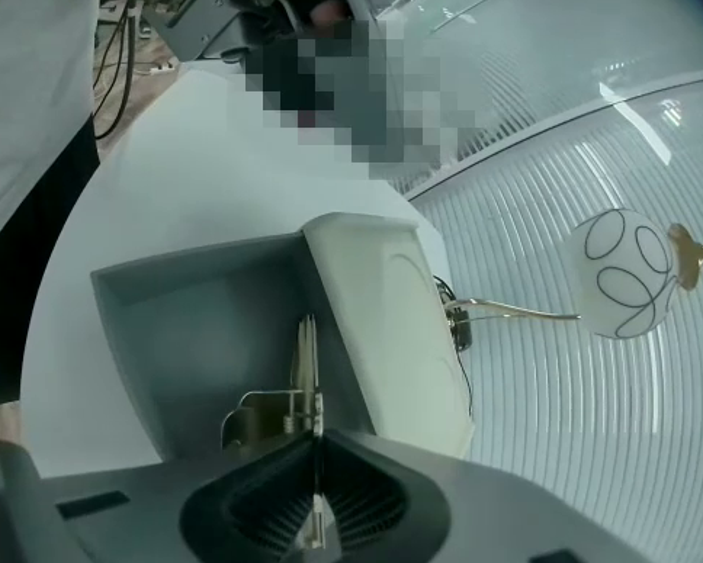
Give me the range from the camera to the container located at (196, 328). 12.2 centimetres.
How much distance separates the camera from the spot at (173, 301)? 11.6 centimetres.
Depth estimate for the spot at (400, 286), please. 18.8 centimetres.
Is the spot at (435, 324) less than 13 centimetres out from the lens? No.
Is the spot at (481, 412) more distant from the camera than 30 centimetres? Yes.
